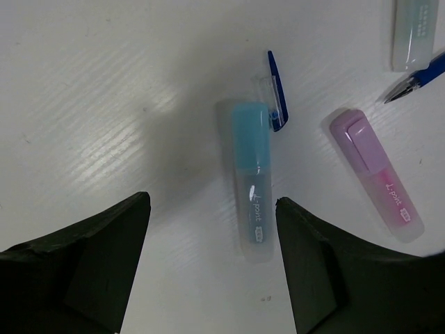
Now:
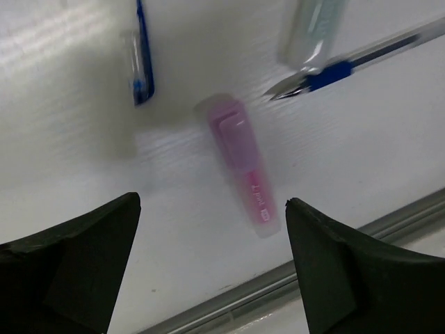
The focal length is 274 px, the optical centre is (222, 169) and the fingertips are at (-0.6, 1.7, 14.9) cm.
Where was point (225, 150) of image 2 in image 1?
[355, 155]
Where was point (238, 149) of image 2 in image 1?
[368, 151]
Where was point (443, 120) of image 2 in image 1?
out of view
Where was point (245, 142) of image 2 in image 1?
[372, 144]
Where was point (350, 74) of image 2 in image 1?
out of view
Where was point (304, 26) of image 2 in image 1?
[402, 33]
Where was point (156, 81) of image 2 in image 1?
[288, 109]
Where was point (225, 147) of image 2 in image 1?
[355, 152]
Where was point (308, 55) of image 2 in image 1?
[412, 55]
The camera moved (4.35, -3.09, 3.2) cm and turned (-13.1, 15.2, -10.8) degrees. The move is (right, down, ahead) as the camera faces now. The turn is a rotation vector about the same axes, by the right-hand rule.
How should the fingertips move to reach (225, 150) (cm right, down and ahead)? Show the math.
Match in image 1: (355, 155)
Lens distortion: small
Without the rotation = (355, 155) rotated by (13.1, -15.2, 10.8) degrees = (282, 112)
Disparity in x = 282 - 225 = 57 px
Pixels from centre = 282 - 222 = 60 px
Depth = (focal length · move right - pixels from centre · move ahead) / disparity = (274 · 4.35 - 60 · 3.2) / 57 = (1191.9 - 192) / 57 = 999.9 / 57 = 17.5 cm
Right of the camera = (x - centre x) · depth / focal length = (225 - 222) · 17.5 / 274 = 0.2 cm
Down from the camera = (y - centre y) · depth / focal length = (150 - 169) · 17.5 / 274 = -1.2 cm
From the fingertips = (right, down, depth) - fingertips = (0.2, -1.2, 17.5) - (-0.6, 1.7, 14.9) = (0.8, -2.9, 2.6) cm
Between the fingers? no
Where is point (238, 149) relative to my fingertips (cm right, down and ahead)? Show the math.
Match in image 1: (368, 151)
Lens distortion: small
Without the rotation = (368, 151) rotated by (13.1, -15.2, 10.8) degrees = (294, 111)
Disparity in x = 294 - 238 = 56 px
Pixels from centre = 294 - 222 = 72 px
Depth = (focal length · move right - pixels from centre · move ahead) / disparity = (274 · 4.35 - 72 · 3.2) / 56 = (1191.9 - 230.4) / 56 = 961.5 / 56 = 17.2 cm
Right of the camera = (x - centre x) · depth / focal length = (238 - 222) · 17.2 / 274 = 1.0 cm
Down from the camera = (y - centre y) · depth / focal length = (149 - 169) · 17.2 / 274 = -1.3 cm
From the fingertips = (right, down, depth) - fingertips = (1.0, -1.3, 17.2) - (-0.6, 1.7, 14.9) = (1.6, -3.0, 2.3) cm
Between the fingers? no
